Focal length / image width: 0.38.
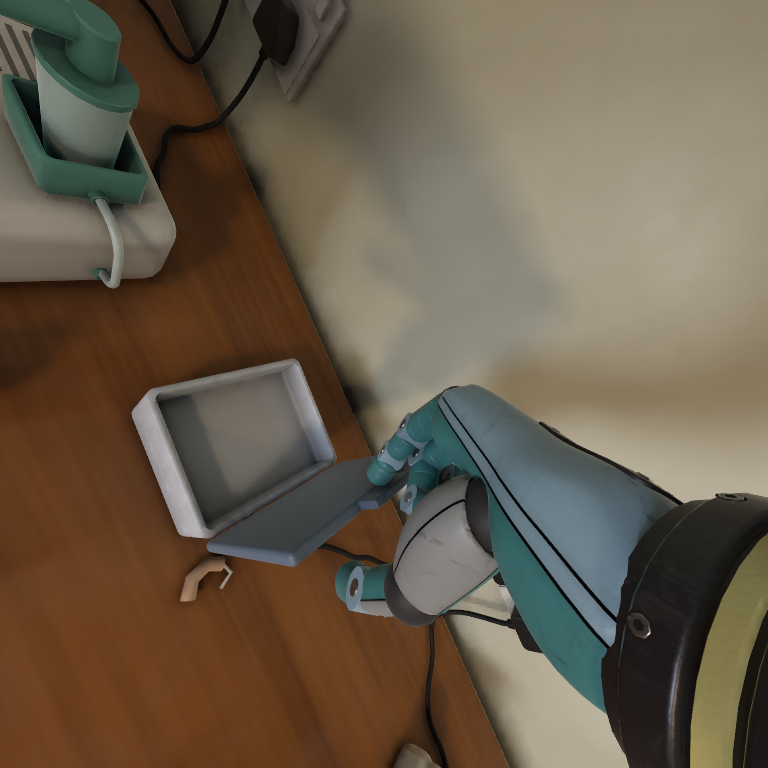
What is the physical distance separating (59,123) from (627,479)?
12.60 inches

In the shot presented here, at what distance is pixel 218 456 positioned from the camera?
28.1 cm

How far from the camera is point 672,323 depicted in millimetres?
244

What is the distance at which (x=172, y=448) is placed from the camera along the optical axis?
0.234m

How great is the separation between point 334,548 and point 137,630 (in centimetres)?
17.1

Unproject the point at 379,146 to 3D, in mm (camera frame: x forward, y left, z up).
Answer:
(340, 5, 255)

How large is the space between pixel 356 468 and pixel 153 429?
159mm

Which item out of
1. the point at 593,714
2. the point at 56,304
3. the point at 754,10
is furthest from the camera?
the point at 593,714

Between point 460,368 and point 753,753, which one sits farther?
point 460,368

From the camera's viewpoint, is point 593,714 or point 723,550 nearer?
point 723,550

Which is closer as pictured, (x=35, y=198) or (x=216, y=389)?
(x=35, y=198)

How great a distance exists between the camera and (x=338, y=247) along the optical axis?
1.349 ft

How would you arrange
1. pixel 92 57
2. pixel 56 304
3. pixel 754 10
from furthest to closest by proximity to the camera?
1. pixel 56 304
2. pixel 754 10
3. pixel 92 57

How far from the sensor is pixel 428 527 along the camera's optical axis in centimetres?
9.6

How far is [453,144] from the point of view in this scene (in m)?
0.298

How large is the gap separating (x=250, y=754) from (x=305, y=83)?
2.198ft

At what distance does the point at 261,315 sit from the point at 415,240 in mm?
205

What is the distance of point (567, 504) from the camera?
6.9cm

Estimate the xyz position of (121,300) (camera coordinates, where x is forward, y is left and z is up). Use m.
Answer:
(0.292, 0.242, 0.077)

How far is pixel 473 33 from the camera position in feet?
0.870

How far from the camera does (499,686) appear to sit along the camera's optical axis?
469 millimetres

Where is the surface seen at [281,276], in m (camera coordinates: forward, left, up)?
(0.433, 0.140, 0.147)

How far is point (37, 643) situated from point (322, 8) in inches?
22.85
